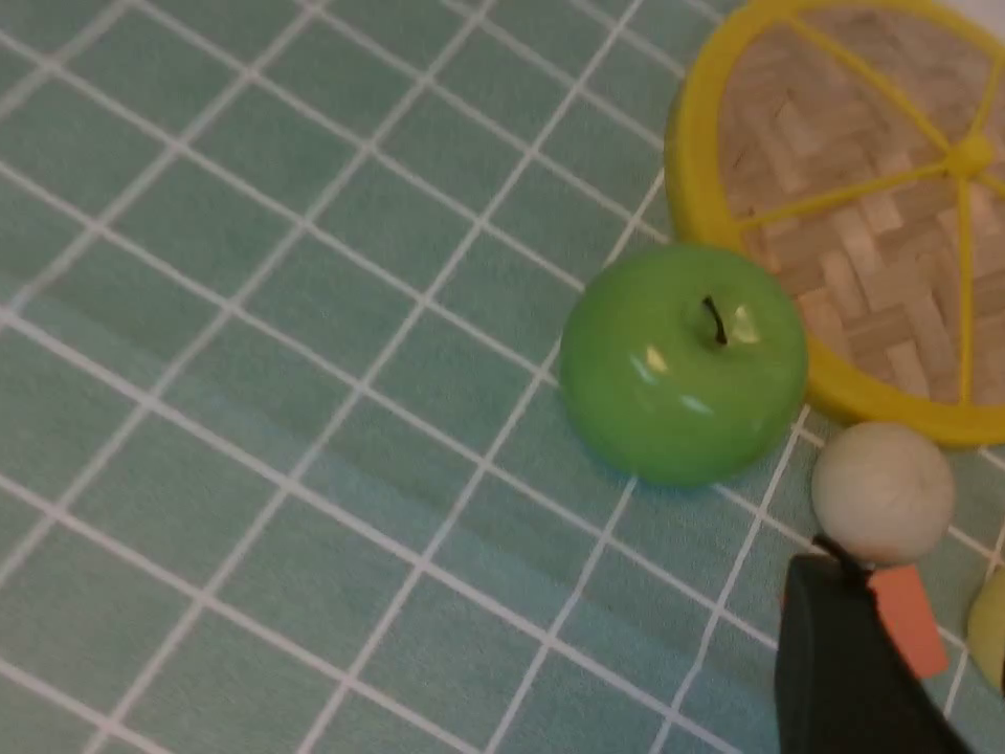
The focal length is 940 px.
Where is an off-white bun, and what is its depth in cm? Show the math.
Pixel: (881, 480)
Opposite edges: (812, 493), (954, 493)
Size in pixels = 954 - 812 = 142 px
Real size ~ 4.7 cm
Distance from the camera = focal length * real size / size in pixels = 940 * 4.7 / 142 = 31.1 cm
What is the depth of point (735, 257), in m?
0.292
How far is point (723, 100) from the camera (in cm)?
37.4
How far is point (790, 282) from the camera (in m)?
0.353
